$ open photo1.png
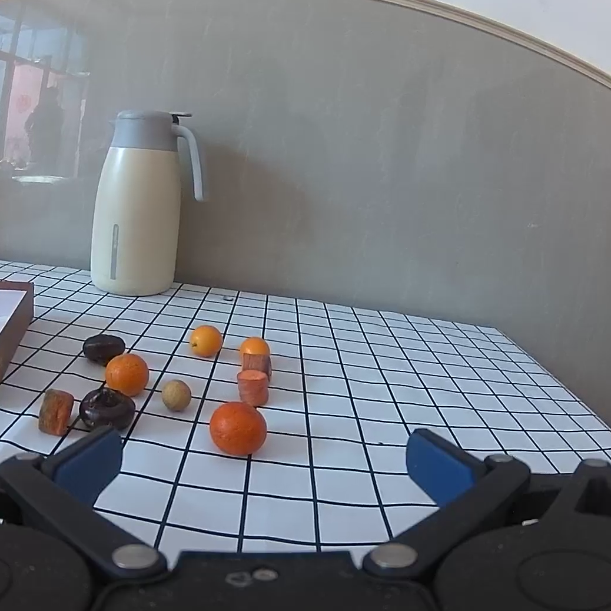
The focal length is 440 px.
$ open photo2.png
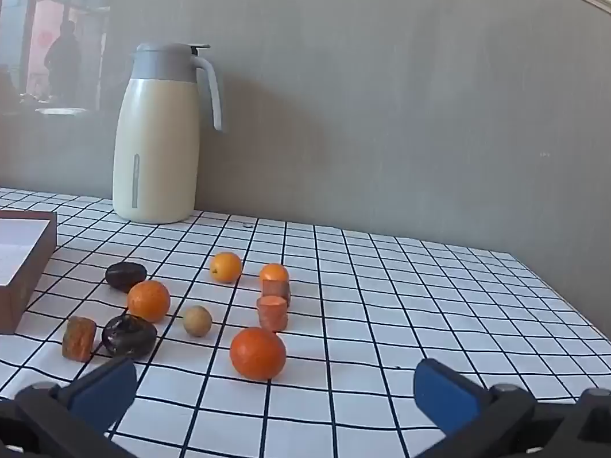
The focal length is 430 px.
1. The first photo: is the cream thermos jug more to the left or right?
left
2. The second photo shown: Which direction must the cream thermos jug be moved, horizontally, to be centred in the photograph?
right
